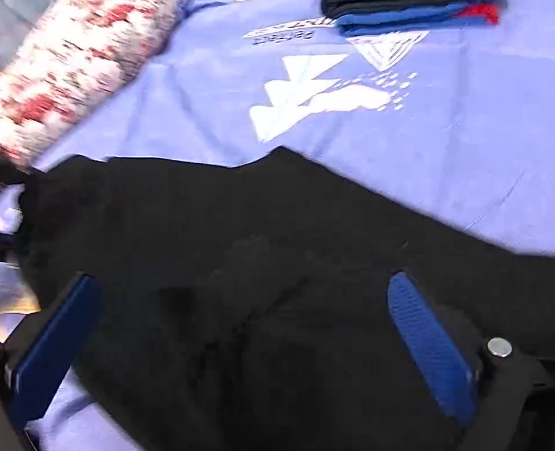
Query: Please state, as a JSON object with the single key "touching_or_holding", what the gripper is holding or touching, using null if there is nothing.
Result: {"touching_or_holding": "black cloth"}
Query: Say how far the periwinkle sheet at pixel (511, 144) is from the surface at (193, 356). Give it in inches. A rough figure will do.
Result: Somewhere around 11 inches.
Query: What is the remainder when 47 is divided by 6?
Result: The remainder is 5.
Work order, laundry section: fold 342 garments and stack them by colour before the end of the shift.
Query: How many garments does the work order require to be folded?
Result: The work order requires 342 garments to be folded.
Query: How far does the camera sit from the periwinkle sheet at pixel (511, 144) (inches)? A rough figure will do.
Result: That's 9 inches.
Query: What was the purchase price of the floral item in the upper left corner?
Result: The photo cannot show that.
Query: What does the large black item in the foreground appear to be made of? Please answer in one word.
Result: Fabric
